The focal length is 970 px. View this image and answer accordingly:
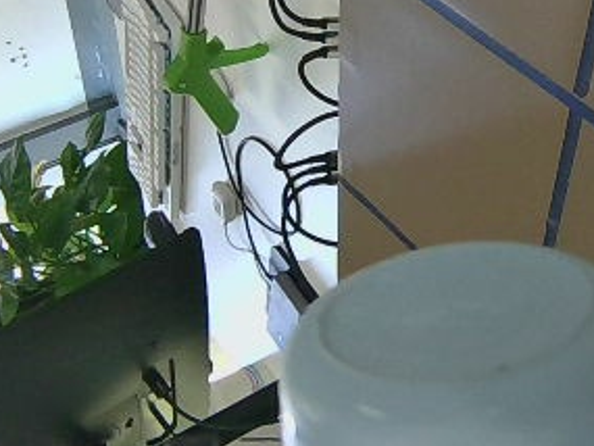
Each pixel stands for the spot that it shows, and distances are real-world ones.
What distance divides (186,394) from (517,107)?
742 millimetres

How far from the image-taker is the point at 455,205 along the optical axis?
711 millimetres

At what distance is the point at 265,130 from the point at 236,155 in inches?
4.58

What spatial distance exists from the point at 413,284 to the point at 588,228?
0.46m

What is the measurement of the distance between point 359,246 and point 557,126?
33.7cm

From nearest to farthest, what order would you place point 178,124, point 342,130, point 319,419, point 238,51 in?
1. point 319,419
2. point 342,130
3. point 238,51
4. point 178,124

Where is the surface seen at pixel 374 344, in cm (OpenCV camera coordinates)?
(1.1, 1.8, 14.5)

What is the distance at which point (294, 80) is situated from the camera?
1.03 meters

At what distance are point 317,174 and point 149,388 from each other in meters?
0.37

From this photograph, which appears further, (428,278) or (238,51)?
(238,51)

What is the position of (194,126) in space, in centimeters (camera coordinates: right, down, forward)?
(-13.8, -13.3, 134.5)

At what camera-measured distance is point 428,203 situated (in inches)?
29.24

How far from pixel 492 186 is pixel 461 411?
0.54m

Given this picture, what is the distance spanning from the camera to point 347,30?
73.4 centimetres

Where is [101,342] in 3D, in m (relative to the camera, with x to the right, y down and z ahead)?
(-0.201, 0.123, 1.068)

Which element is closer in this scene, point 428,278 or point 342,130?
point 428,278

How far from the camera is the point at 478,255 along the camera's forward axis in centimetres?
15.7

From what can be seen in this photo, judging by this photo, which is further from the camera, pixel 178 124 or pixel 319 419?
pixel 178 124

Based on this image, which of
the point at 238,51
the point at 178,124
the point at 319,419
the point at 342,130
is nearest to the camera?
the point at 319,419

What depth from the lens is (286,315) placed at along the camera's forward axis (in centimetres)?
126.3

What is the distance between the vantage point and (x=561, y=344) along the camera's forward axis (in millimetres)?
135

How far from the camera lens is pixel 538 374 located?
0.13m

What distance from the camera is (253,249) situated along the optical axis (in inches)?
52.00
